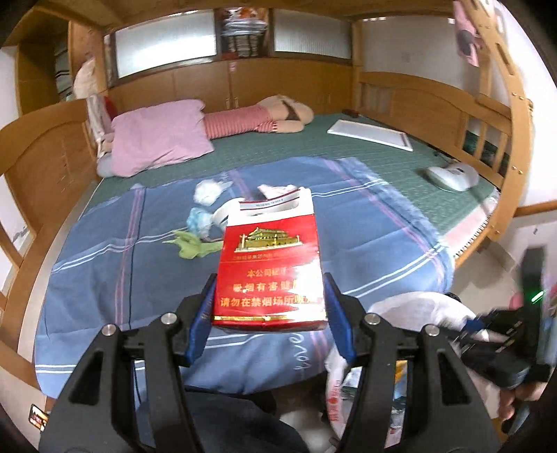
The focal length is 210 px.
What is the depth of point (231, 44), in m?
1.183
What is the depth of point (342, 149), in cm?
91.6
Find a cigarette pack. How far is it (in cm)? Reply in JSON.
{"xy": [270, 275], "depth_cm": 10.1}
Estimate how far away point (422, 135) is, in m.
1.083
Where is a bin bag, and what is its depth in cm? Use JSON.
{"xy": [411, 310], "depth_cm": 28.9}
